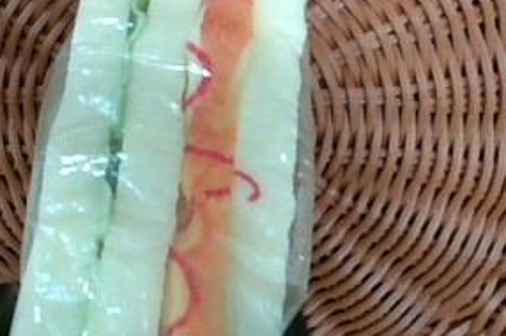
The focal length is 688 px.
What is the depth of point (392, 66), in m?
0.20
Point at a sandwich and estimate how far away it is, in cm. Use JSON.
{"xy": [170, 191], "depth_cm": 13.0}
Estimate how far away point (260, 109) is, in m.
0.14
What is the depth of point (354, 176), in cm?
21.1
